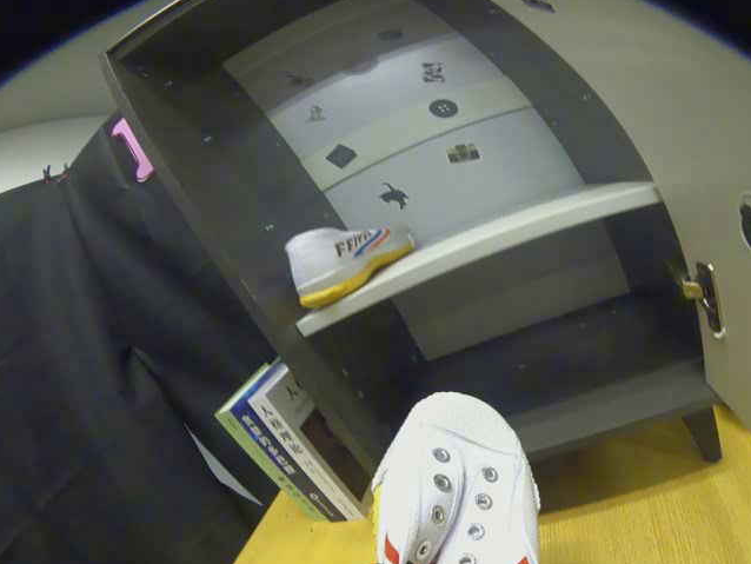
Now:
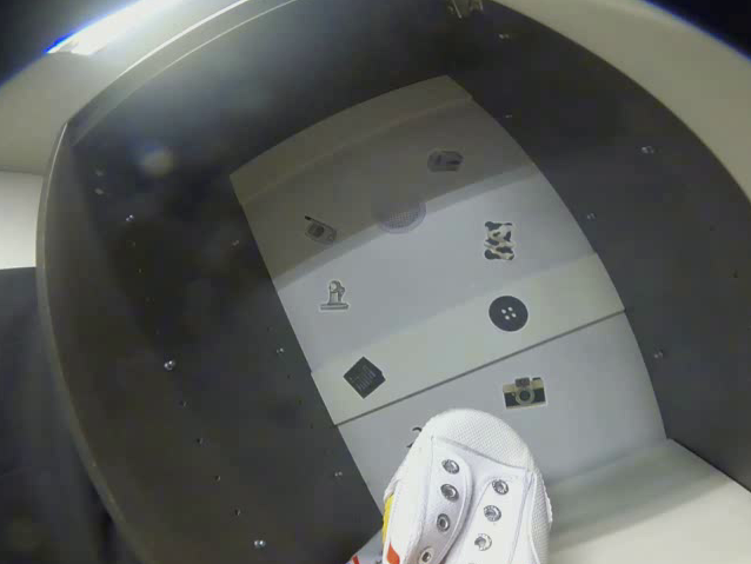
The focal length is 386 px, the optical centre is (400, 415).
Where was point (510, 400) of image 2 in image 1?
[453, 158]
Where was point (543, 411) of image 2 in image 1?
[480, 164]
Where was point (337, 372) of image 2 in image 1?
[320, 157]
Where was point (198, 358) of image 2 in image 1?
[227, 144]
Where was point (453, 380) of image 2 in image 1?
[408, 149]
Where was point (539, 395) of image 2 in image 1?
[474, 154]
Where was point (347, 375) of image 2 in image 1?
[329, 156]
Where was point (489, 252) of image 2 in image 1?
[426, 78]
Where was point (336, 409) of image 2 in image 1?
[321, 180]
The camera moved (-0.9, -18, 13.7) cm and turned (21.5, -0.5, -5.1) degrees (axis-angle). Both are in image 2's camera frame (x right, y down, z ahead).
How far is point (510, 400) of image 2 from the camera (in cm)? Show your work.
Same point in image 1: (453, 158)
Lens distortion: too large to triangulate
Depth ≈ 35.9 cm
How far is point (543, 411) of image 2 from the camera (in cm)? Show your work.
Same point in image 1: (480, 164)
Lens distortion: too large to triangulate
Depth ≈ 35.3 cm
